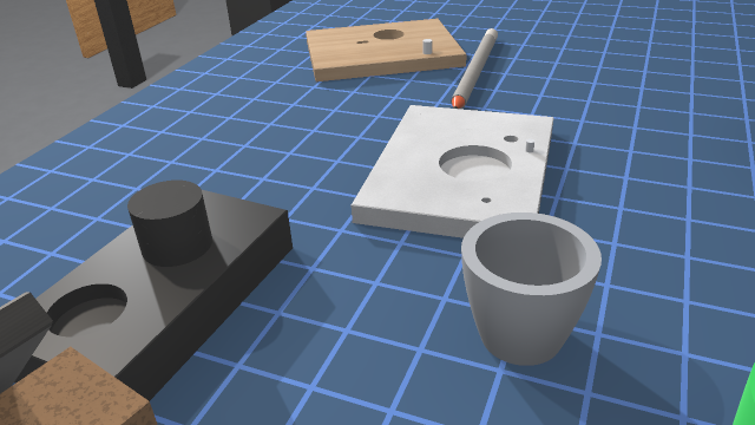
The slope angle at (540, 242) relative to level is 82°.
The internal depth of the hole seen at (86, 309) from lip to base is 0.7cm.
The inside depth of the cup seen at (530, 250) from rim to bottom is 3.7cm.
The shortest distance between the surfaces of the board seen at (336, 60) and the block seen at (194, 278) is 18.3cm.
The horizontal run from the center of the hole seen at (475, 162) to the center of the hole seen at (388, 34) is 21.9cm.
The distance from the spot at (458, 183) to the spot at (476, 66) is 16.2cm.
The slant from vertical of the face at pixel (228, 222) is 90°.
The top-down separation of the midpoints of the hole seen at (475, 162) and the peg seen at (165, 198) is 15.9cm.
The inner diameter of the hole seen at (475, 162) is 3.9cm.
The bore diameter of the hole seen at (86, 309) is 3.0cm.
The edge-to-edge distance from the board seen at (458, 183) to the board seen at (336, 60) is 8.0cm.
